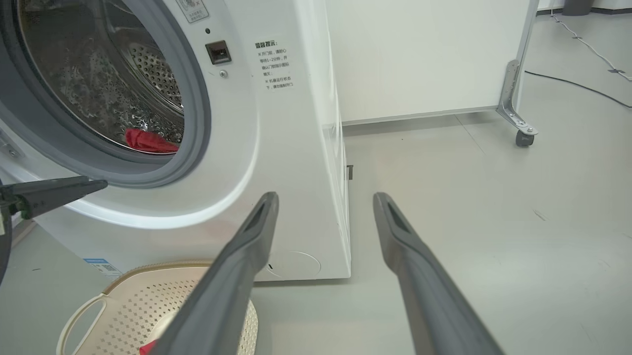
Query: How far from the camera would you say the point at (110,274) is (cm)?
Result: 52.8 cm
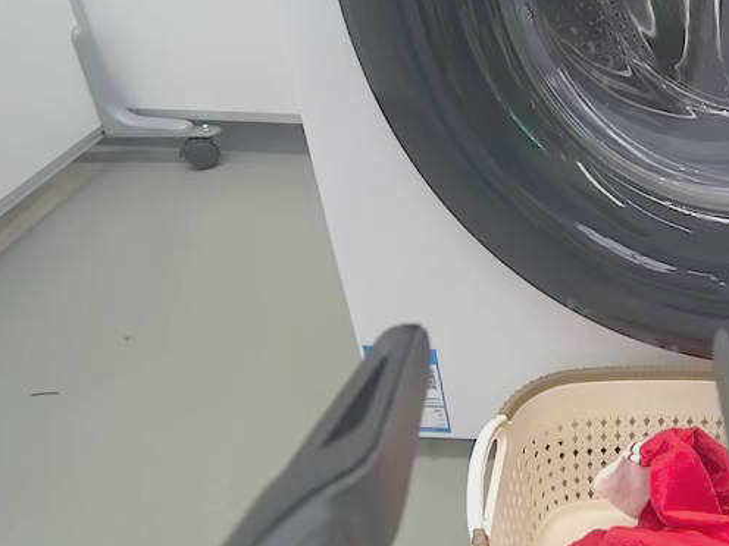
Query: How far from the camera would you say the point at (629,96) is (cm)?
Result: 47.0 cm
